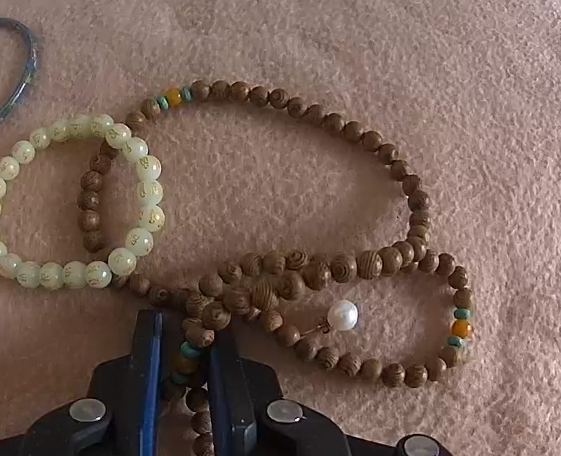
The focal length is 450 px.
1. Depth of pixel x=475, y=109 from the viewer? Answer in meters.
Somewhere near 0.154m.
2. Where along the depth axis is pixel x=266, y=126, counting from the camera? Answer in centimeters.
Roughly 14.3cm.
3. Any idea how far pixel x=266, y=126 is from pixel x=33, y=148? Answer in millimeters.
~78mm
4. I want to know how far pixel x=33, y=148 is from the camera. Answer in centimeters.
The depth is 13.0cm.
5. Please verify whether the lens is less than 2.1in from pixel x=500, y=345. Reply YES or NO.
NO
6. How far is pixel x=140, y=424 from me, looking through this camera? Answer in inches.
Roughly 2.9in from the viewpoint.
